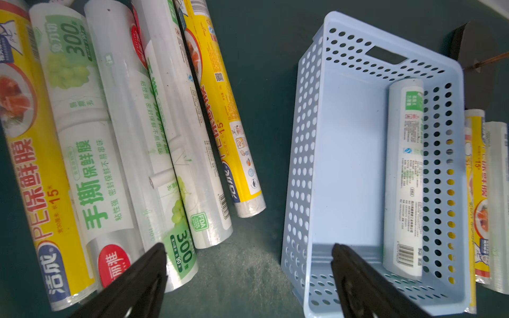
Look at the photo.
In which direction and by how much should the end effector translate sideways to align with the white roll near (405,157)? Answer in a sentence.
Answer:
Measured left/right from the fingertips, the white roll near (405,157) sits 24.5 cm right.
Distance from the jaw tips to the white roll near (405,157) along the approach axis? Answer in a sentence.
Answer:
Depth-wise, along the approach, the white roll near (405,157) lies in front of the fingers by 19.0 cm.
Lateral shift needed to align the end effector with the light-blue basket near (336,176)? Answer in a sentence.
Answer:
I need to move sideways to line up with the light-blue basket near (336,176), and the move is 14.0 cm right.
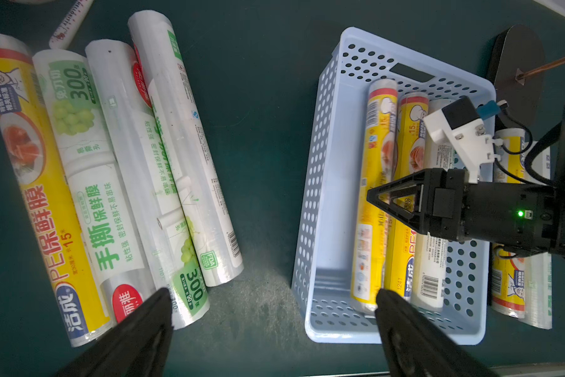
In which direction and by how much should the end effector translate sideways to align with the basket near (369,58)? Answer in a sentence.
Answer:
Measured left/right from the fingertips, the basket near (369,58) sits 12.2 cm right.
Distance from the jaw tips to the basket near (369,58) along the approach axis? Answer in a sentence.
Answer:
Depth-wise, along the approach, the basket near (369,58) lies in front of the fingers by 25.9 cm.
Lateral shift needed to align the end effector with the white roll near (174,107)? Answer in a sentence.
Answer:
I need to move sideways to line up with the white roll near (174,107), and the move is 11.4 cm left.
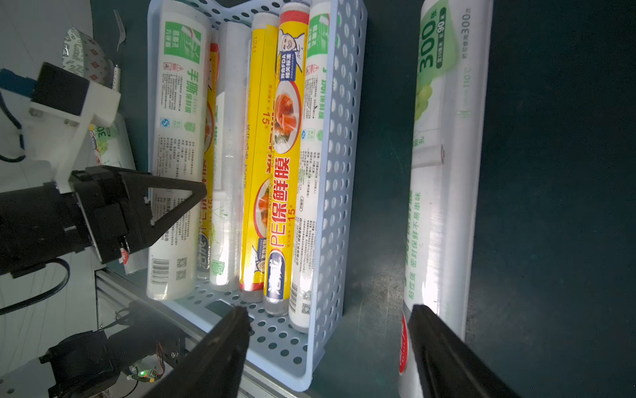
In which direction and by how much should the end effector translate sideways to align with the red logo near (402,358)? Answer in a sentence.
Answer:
Measured left/right from the fingertips, the red logo near (402,358) sits 6.3 cm right.
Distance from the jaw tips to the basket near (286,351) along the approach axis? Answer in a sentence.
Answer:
Depth-wise, along the approach, the basket near (286,351) lies in front of the fingers by 6.5 cm.
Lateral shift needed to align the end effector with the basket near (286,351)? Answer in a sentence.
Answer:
I need to move sideways to line up with the basket near (286,351), and the move is 3.9 cm left.
